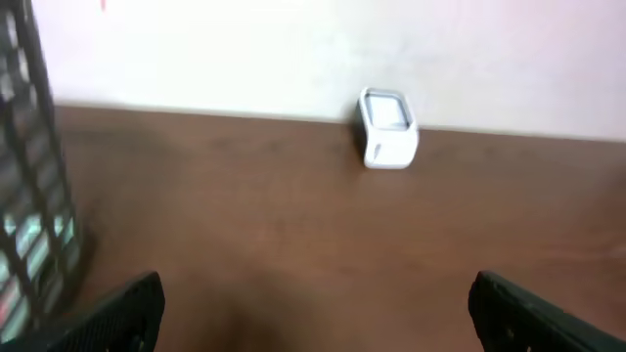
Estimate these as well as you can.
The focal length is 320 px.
Pixel x=172, y=287 lies at roughly 313 millimeters from the camera.
Between pixel x=70, y=150 and pixel x=269, y=35, the one more in the foreground is pixel x=70, y=150.
Seen from the camera, pixel x=458, y=184 lies at a depth of 542 millimeters.
